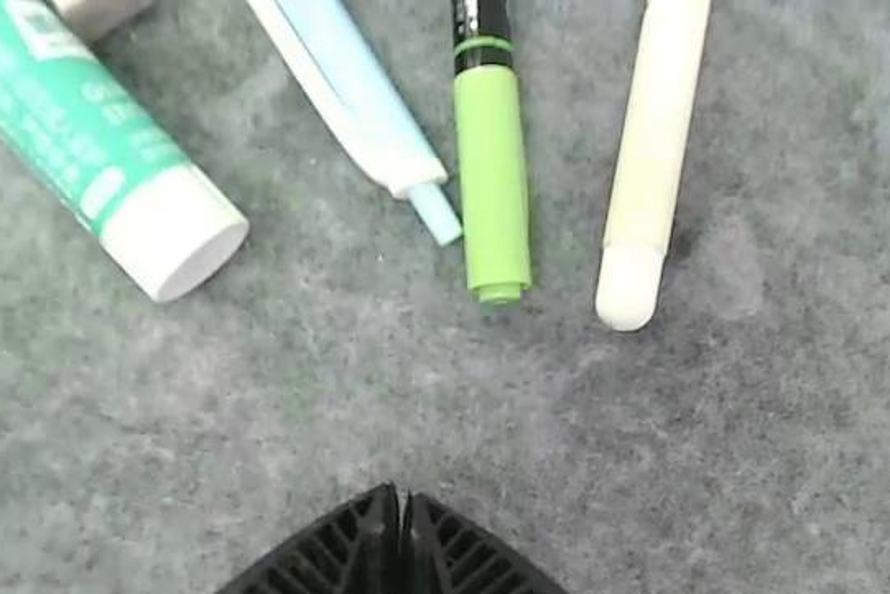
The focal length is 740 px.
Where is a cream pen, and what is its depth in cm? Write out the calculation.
Location: (653, 148)
Endpoints: (616, 157), (681, 168)
Size in the image = √((681 - 616)² + (168 - 157)²) = 66 px
Actual size ≈ 1.3 cm
Distance from the camera = focal length · actual size / size in the image = 740 · 1.3 / 66 = 14.6 cm
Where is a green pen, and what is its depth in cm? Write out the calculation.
Location: (489, 165)
Endpoints: (458, 153), (523, 148)
Size in the image = √((523 - 458)² + (153 - 148)²) = 65 px
Actual size ≈ 1.2 cm
Distance from the camera = focal length · actual size / size in the image = 740 · 1.2 / 65 = 13.7 cm
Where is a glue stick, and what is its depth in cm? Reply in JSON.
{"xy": [79, 142], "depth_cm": 11.3}
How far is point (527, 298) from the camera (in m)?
0.142
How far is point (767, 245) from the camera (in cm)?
15.2
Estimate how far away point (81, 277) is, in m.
0.128
